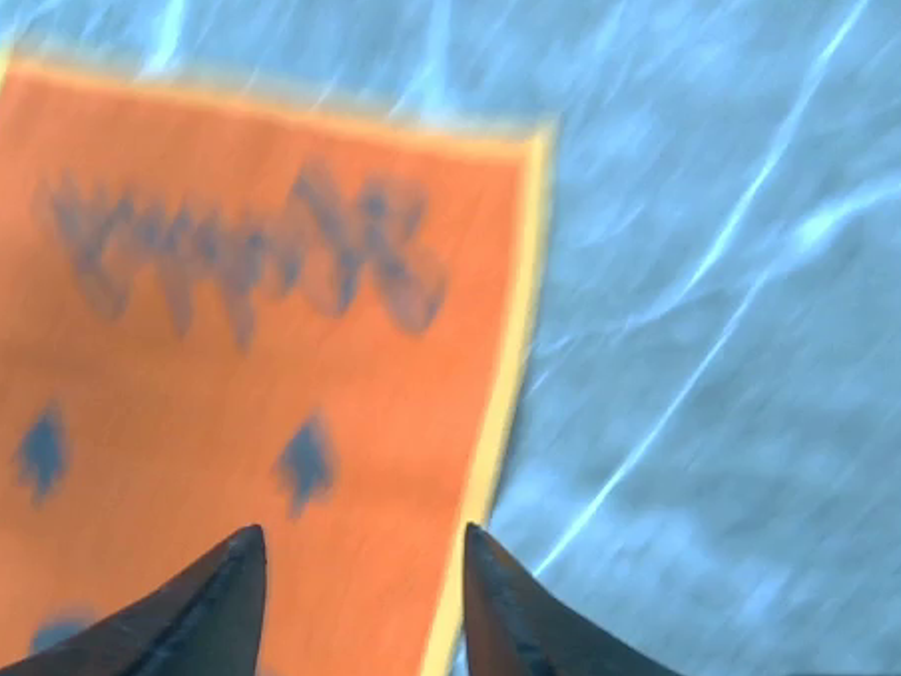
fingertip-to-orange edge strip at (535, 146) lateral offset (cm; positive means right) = 6
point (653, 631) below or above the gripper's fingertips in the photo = below
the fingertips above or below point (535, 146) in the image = below
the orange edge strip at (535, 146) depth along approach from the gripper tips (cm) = 20
